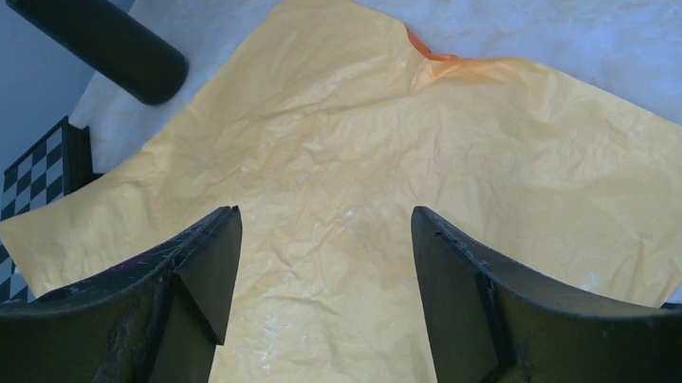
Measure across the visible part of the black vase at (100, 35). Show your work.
True size ~ 8.2 cm
Opposite edges: (82, 60), (119, 9)
Apparent size = sqrt((119 - 82)**2 + (60 - 9)**2) = 63 px
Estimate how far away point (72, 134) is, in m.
0.654
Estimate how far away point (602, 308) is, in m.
0.062
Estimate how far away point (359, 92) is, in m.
0.442
